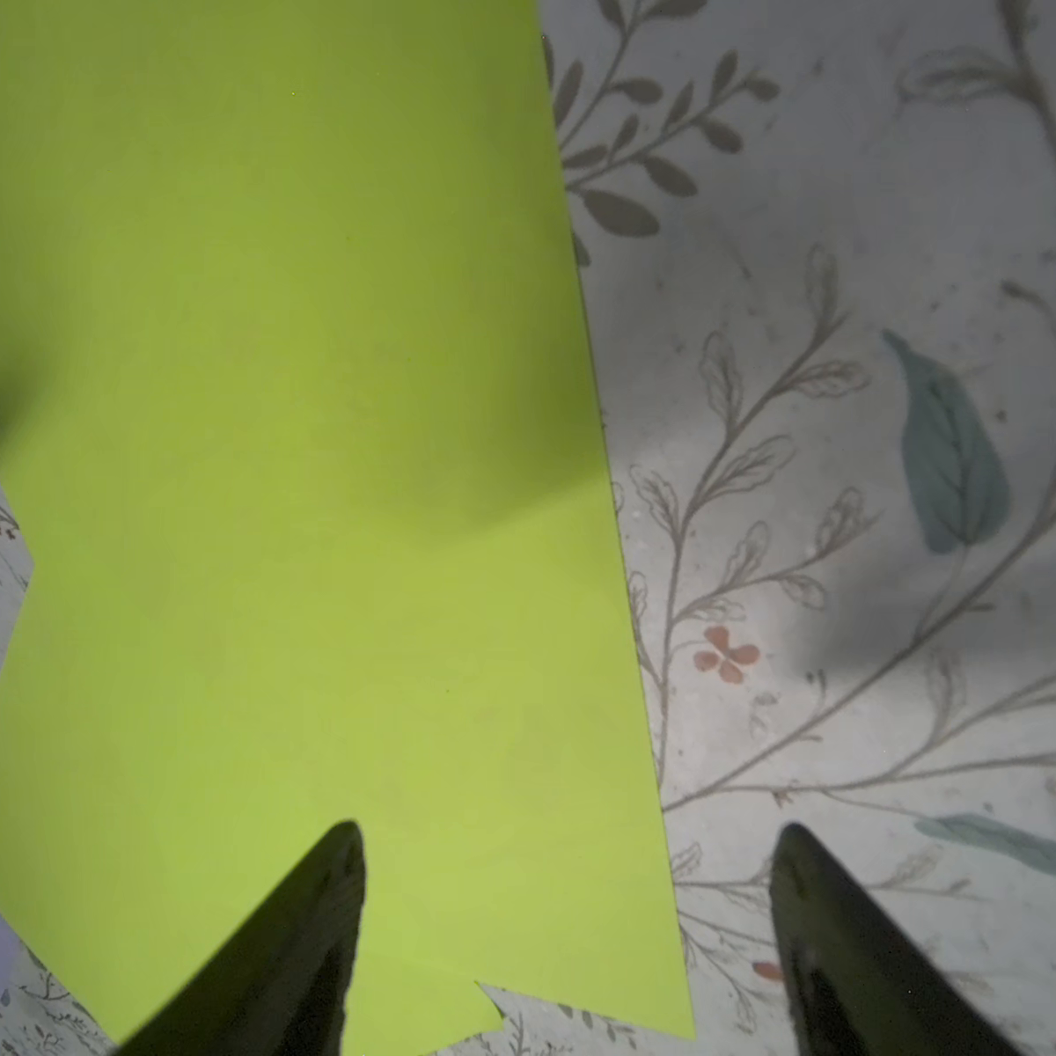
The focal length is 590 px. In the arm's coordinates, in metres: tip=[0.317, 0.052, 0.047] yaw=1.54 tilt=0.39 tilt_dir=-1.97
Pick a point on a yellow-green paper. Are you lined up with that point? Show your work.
Yellow-green paper: at (226, 222)
Going straight down, the gripper lands at: (642, 704)
Gap right in the image: about -0.098 m
Gap up in the image: about 0.094 m
Image right, in the arm's axes = (cos(yaw), sin(yaw)) = (cos(1.54), sin(1.54)) = (0.031, 1.000)
Image up, in the arm's axes = (-sin(yaw), cos(yaw)) = (-1.000, 0.031)
Move = gap right * image right + gap up * image up = -0.098 * (0.031, 1.000) + 0.094 * (-1.000, 0.031) = (-0.097, -0.095) m
Goal = tip + move = (0.317, 0.052) + (-0.097, -0.095) = (0.220, -0.043) m
Length of the move = sqrt((-0.097)^2 + (-0.095)^2) = 0.136 m
Lined up (within 0.02 m)? 0.136 >= 0.02, so no
